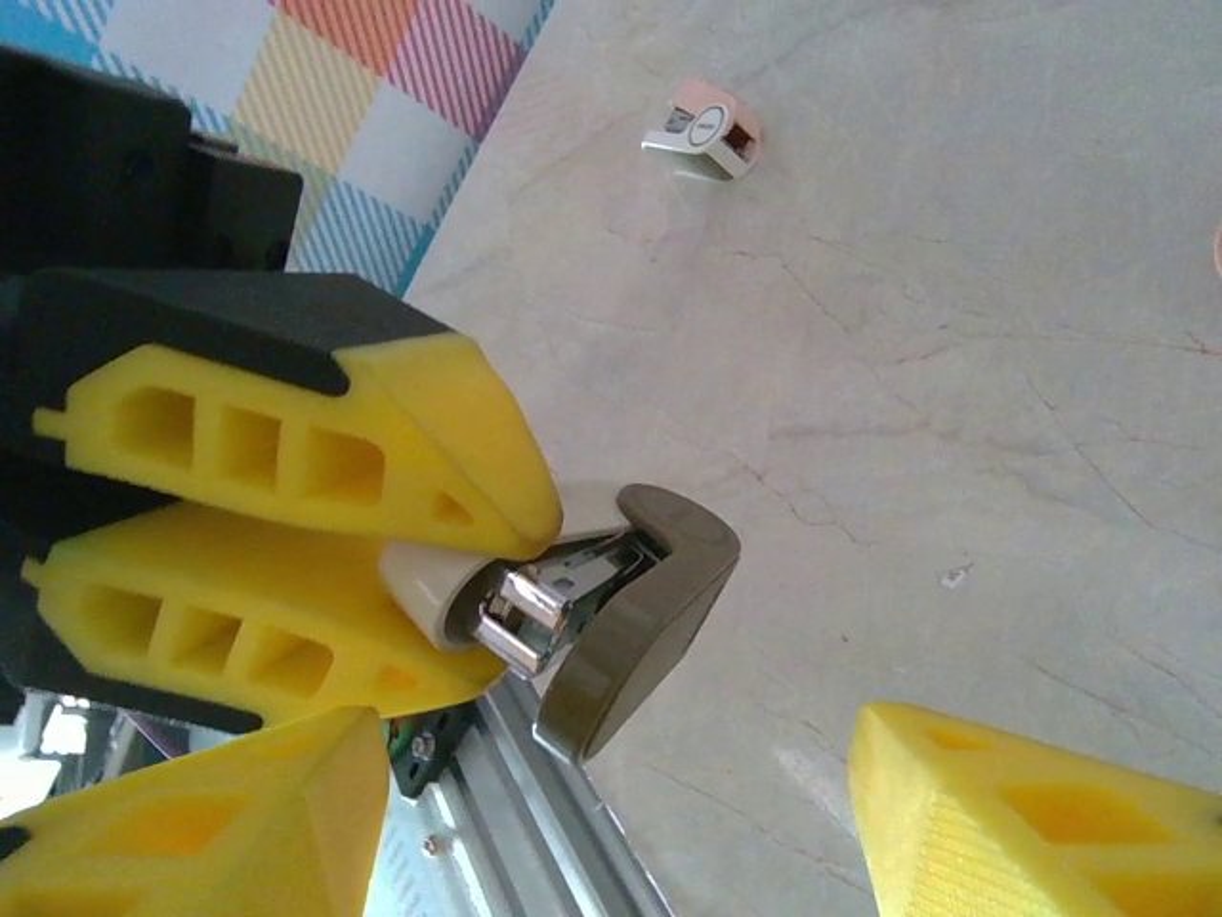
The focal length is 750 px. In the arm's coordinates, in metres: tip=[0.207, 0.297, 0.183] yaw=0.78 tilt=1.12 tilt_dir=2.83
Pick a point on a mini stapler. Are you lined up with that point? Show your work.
Mini stapler: pixel (611, 612)
Spot straight below the gripper: (1058, 788)
Error right in the image ≈ -0.004 m
Error up in the image ≈ 0.018 m
Image right, in the arm's axes = (cos(yaw), sin(yaw)) = (cos(0.78), sin(0.78)) = (0.711, 0.703)
Image up, in the arm's axes = (-sin(yaw), cos(yaw)) = (-0.703, 0.711)
Move = error right × image right + error up × image up = -0.004 × (0.711, 0.703) + 0.018 × (-0.703, 0.711) = (-0.015, 0.010) m
Target = tip + move = (0.207, 0.297) + (-0.015, 0.010) = (0.192, 0.307) m
Length of the move = √((-0.015)² + 0.010²) = 0.018 m
Lined up (within 0.02 m)? 0.018 < 0.02, so yes
